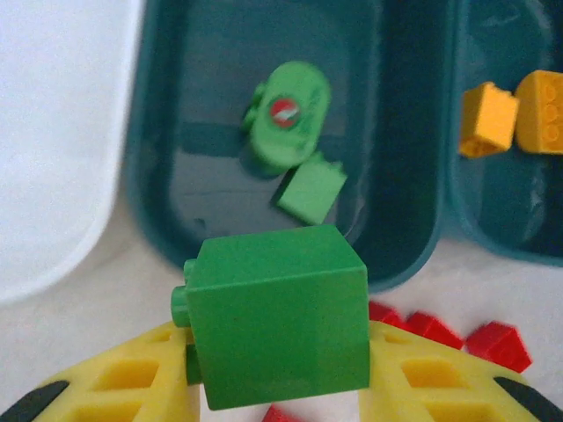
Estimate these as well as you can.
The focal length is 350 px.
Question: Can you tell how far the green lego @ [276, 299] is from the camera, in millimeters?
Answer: 70 millimeters

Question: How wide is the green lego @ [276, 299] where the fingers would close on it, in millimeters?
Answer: 37 millimeters

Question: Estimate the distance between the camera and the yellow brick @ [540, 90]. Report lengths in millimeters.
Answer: 268 millimeters

